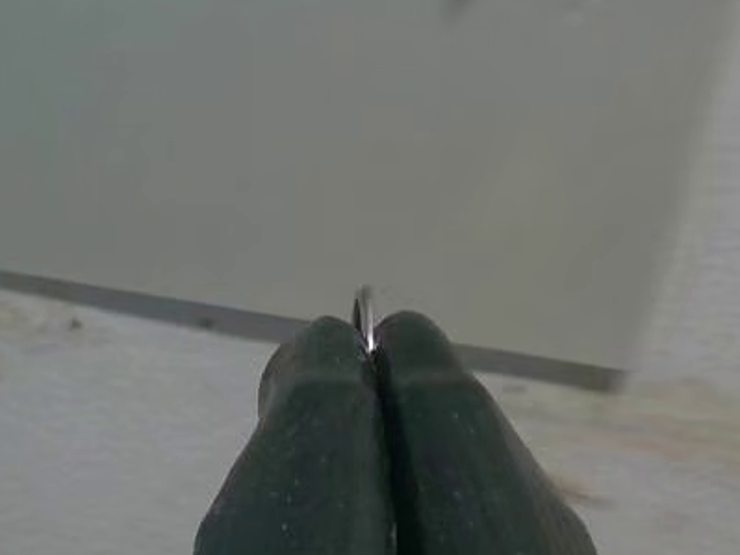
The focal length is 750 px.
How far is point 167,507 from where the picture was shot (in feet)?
0.99

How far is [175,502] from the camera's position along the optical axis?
29.9cm

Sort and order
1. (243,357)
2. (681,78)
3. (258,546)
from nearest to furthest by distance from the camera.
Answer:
(258,546)
(681,78)
(243,357)

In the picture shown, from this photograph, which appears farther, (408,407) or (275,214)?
(275,214)

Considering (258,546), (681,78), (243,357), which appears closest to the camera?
(258,546)

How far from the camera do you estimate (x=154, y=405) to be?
28.8 cm

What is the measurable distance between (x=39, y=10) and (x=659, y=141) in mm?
204

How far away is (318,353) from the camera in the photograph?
0.08m

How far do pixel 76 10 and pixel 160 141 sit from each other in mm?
50

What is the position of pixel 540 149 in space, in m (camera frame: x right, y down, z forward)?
(0.052, -0.040, 0.242)

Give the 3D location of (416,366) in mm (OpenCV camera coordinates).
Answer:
(5, 9, 81)

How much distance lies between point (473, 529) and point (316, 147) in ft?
0.65

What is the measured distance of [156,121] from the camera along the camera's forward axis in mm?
252

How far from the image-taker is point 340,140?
24.7 cm

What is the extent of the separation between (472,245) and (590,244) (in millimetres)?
37

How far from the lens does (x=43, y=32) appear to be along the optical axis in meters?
0.25

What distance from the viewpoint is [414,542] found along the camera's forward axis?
2.44 inches

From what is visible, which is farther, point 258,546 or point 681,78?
point 681,78

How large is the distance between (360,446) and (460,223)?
0.19 metres

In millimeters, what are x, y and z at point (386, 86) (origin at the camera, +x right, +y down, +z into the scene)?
(5, -60, 241)

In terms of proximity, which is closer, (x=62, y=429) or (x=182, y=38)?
(x=182, y=38)

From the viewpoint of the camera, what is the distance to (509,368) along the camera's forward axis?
26.7cm

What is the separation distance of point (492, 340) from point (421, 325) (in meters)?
0.17
